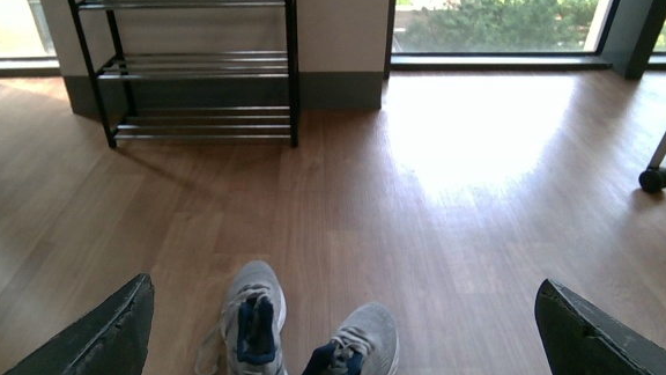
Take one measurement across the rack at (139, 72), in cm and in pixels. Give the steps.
True span ≈ 56.7 cm
Edge pixels: (74, 26), (295, 24)
Apparent span = √((295 - 74)² + (26 - 24)²) = 221 px
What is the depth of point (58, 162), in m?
1.173
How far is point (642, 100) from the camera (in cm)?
148.0
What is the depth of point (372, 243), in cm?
88.3
